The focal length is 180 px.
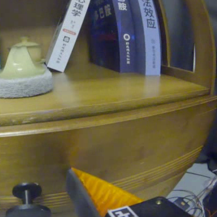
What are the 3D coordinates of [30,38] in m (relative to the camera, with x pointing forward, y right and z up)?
(0.392, -0.185, 0.212)

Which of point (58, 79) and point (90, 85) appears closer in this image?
point (90, 85)

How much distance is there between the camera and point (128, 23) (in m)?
0.282

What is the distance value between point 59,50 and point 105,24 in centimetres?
11.7

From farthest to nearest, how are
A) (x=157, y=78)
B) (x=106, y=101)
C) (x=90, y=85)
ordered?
(x=157, y=78), (x=90, y=85), (x=106, y=101)

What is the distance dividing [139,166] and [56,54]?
245mm

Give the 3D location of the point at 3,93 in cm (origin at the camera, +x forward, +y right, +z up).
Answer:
(15.7, -10.6, 1.8)

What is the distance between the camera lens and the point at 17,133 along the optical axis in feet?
0.378

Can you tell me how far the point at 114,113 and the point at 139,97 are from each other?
37mm

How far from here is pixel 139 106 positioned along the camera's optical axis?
0.178m

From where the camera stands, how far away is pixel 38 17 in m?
0.384

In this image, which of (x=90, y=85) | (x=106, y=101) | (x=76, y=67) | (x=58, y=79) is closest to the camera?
(x=106, y=101)

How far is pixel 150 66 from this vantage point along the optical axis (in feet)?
0.964

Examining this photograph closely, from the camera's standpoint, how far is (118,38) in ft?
0.958

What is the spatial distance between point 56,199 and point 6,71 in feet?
0.534

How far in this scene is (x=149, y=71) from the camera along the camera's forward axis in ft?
0.977

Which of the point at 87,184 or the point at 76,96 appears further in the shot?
the point at 76,96

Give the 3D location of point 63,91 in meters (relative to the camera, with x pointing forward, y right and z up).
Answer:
(0.193, -0.051, 0.022)

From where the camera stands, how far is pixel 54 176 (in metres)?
0.141

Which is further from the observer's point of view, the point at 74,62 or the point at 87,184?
the point at 74,62

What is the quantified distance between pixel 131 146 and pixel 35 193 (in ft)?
0.334

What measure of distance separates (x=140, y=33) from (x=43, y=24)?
10.76 inches

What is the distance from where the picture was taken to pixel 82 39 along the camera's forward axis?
45.3 cm
